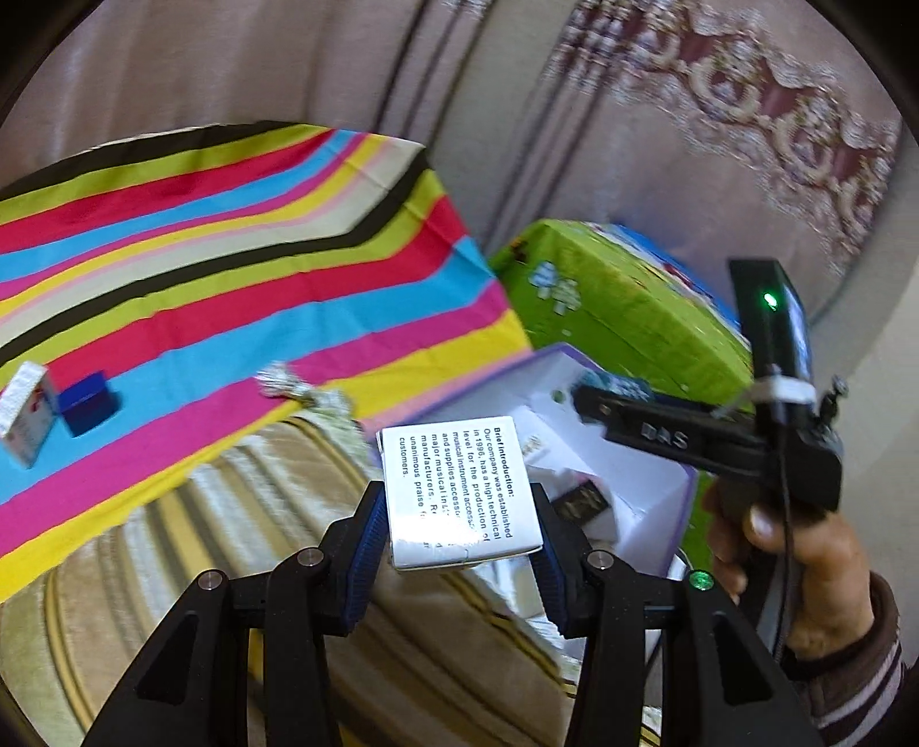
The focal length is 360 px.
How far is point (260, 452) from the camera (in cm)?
14.2
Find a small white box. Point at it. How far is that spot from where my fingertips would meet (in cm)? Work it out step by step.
Where the fingertips would meet: pixel (453, 486), depth ~ 13.1 cm
Small white box: pixel (458, 486), depth ~ 8.9 cm
Ahead = object depth - fingertip depth = 8.9 - 13.1 = -4.2 cm
Right of the fingertips ~ 0.1 cm
Down from the fingertips ~ -1.1 cm
Total distance = sqrt(ahead**2 + right**2 + down**2) = sqrt((-4.2)**2 + 0.1**2 + (-1.1)**2) = 4.3 cm
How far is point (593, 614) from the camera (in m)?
0.061
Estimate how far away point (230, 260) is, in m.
0.331
